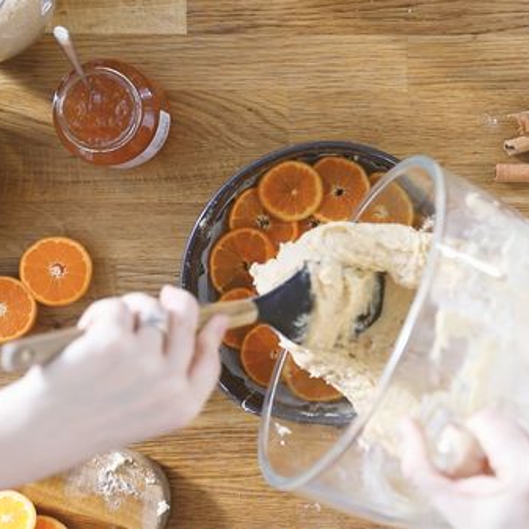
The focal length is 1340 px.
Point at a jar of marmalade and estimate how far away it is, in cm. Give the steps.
Location: (112, 115)
Edges: (55, 93), (167, 135)
Size in pixels = √((167 − 55)² + (135 − 93)²) = 120 px
Actual size ≈ 9.4 cm
Distance = focal length × actual size / size in pixels = 1340 × 9.4 / 120 = 105.0 cm
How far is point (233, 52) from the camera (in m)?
1.085
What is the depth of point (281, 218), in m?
1.061
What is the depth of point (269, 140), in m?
1.086
